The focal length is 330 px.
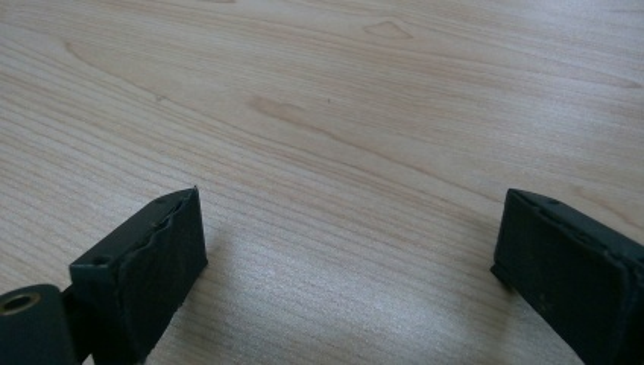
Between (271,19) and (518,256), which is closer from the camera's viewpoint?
(518,256)

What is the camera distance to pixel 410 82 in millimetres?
131

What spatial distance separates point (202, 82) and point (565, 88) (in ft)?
0.473

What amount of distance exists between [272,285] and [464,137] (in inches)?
3.27

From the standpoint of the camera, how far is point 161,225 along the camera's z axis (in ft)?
0.223

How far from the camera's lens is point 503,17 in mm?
150

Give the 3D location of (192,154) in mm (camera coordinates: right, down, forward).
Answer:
(-45, -10, 116)

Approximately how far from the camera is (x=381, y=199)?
0.107 meters

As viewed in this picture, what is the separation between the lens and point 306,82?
0.131 m

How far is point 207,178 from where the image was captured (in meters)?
0.111

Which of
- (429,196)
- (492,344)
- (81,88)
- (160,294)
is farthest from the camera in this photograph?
(81,88)

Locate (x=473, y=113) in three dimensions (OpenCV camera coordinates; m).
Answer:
(0.057, -0.026, 0.124)

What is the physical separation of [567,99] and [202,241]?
0.142 meters

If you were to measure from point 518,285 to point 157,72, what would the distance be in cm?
14.6

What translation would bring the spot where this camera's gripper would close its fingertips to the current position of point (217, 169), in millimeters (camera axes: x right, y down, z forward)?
(-44, -11, 0)

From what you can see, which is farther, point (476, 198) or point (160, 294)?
point (476, 198)

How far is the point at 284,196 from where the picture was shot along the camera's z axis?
4.24 inches

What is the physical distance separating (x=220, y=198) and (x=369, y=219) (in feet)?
0.159

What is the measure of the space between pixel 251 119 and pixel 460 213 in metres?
0.080

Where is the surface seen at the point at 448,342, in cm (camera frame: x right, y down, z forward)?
(3.4, 4.3, 8.8)

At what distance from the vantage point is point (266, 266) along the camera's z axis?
97 millimetres

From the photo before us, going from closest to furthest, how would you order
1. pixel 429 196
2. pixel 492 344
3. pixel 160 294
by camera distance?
pixel 160 294
pixel 492 344
pixel 429 196

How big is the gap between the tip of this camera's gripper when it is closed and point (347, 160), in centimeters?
1.4

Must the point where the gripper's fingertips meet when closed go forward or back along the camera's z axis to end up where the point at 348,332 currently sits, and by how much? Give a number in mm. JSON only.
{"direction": "back", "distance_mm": 24}

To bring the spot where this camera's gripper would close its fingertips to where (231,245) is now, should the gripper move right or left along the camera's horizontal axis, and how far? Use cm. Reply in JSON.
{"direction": "left", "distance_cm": 3.6}

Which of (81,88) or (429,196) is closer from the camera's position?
(429,196)

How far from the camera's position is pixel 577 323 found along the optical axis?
0.063 metres
